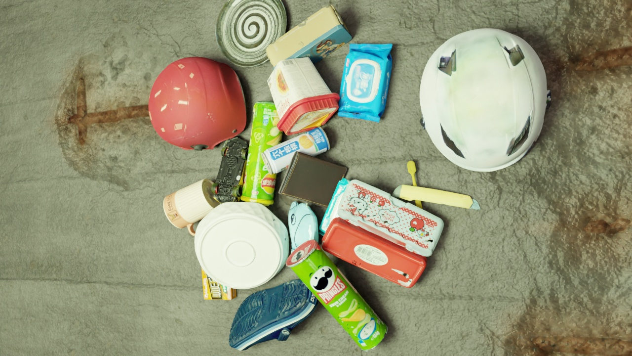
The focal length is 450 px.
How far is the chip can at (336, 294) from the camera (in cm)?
87.2
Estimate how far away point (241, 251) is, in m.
0.938
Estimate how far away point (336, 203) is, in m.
0.898
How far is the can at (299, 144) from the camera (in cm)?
93.1
